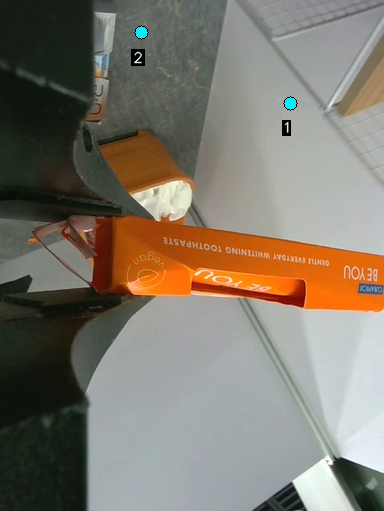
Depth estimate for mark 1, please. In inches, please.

20.4 in

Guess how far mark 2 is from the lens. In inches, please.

20.8 in

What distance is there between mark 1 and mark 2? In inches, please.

11.1 in

